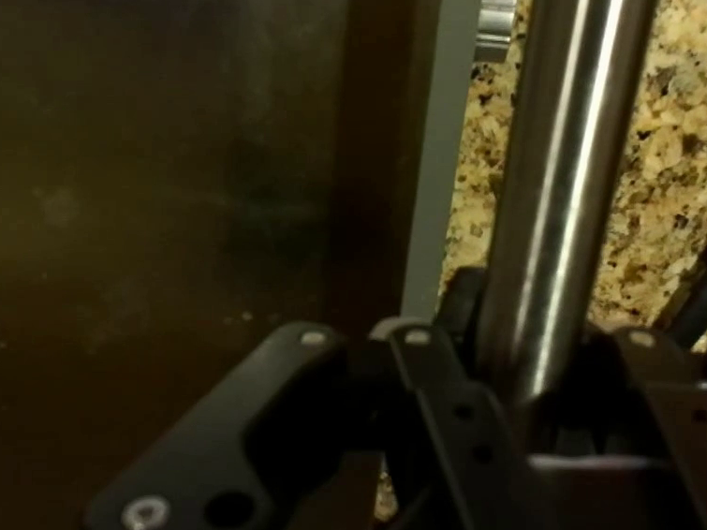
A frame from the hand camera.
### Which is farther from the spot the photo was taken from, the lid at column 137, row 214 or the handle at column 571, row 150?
the lid

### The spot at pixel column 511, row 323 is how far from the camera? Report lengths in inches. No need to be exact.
5 in

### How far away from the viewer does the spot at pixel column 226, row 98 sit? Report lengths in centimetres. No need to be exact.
16 cm

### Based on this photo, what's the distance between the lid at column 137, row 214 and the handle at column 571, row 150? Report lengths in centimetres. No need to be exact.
10 cm

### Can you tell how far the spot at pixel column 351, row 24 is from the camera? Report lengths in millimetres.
160 mm

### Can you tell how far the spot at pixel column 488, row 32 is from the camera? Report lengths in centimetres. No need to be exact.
25 cm

